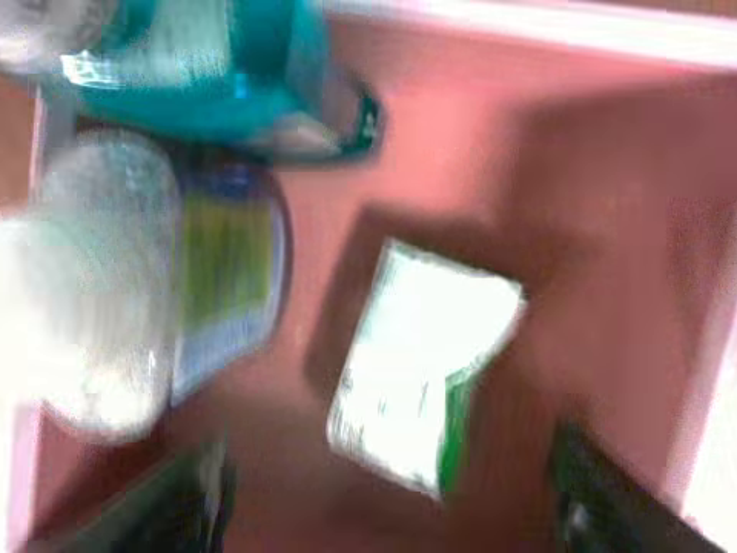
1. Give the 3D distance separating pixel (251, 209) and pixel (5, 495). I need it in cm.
Close to 12.1 cm.
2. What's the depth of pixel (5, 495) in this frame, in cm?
Its depth is about 15.8 cm.
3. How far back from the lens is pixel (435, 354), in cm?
Roughly 18.9 cm from the viewpoint.
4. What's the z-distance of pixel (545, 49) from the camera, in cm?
Its depth is about 13.0 cm.
